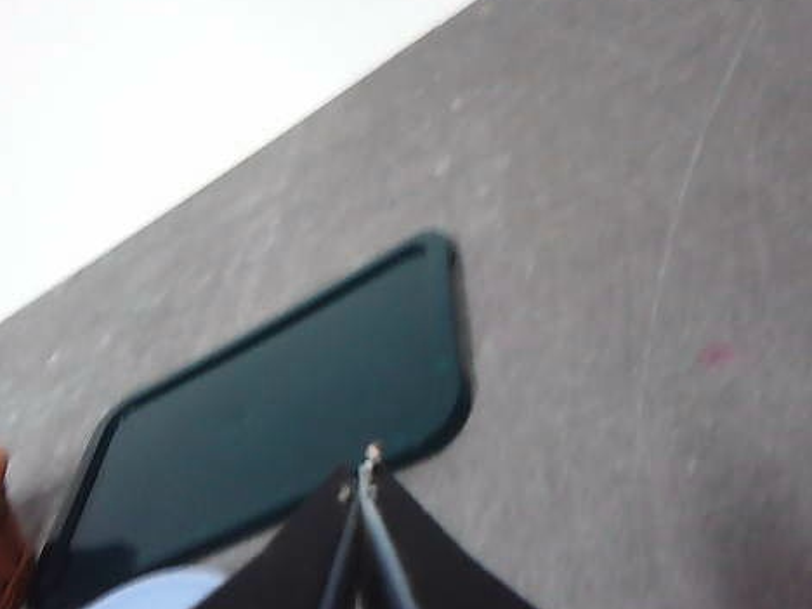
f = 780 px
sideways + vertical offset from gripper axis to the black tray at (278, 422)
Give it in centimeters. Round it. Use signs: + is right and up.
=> -4, -11
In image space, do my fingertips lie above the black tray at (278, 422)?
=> no
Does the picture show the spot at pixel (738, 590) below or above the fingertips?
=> below
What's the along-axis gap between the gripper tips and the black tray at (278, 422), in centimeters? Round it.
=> 25
